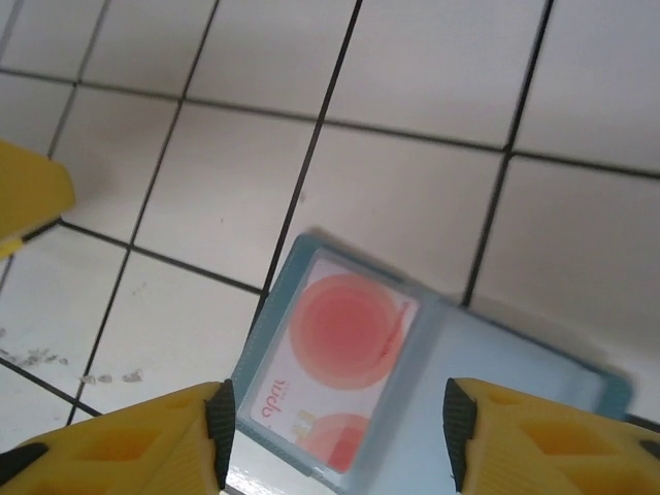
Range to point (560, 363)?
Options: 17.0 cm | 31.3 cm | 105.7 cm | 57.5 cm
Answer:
17.0 cm
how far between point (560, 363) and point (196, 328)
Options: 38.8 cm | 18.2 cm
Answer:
18.2 cm
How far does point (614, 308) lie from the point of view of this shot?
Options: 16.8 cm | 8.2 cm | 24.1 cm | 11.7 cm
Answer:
16.8 cm
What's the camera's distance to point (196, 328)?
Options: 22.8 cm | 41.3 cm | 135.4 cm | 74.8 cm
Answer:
22.8 cm
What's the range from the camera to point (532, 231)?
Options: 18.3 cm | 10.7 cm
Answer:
18.3 cm
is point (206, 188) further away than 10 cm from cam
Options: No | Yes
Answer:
Yes
